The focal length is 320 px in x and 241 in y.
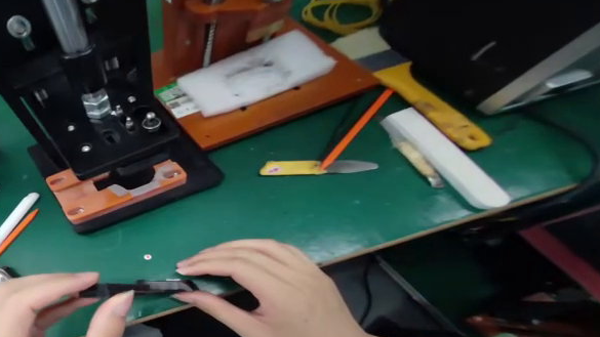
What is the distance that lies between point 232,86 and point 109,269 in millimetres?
255

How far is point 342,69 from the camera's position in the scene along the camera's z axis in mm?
405

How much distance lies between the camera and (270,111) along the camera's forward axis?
36.3 cm

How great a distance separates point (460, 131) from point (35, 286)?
1.215ft

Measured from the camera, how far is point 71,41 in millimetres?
160

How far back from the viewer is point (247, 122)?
0.350 m

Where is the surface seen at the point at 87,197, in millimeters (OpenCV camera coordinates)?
(-161, 20, 255)

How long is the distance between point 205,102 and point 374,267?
91.5 cm

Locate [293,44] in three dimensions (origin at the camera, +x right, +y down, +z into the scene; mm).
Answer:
(-12, -147, 392)

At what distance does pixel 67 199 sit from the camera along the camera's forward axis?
0.813 feet

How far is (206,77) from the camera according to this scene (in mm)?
362

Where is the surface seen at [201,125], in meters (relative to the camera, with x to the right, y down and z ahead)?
(-0.079, -0.061, 0.337)

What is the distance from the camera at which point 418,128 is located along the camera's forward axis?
39.7cm

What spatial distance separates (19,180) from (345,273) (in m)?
0.973

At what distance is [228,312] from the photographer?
0.231 m

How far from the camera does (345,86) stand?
0.396 m
